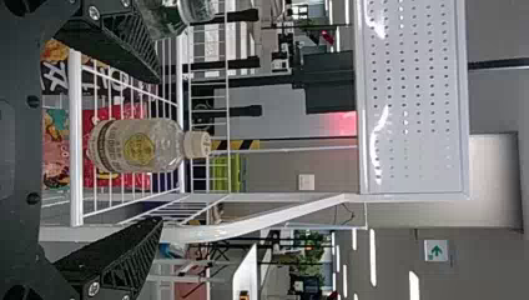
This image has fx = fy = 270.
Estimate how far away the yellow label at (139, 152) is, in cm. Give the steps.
Physical size ≈ 3.4 cm
Endpoints: (139, 134), (139, 165)
Size in pixels = 165 - 134 = 31 px
Depth = focal length * physical size / size in pixels = 270 * 3.4 / 31 = 29.6 cm
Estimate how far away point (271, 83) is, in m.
1.45
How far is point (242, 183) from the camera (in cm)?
202.4
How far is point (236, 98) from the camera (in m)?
2.35
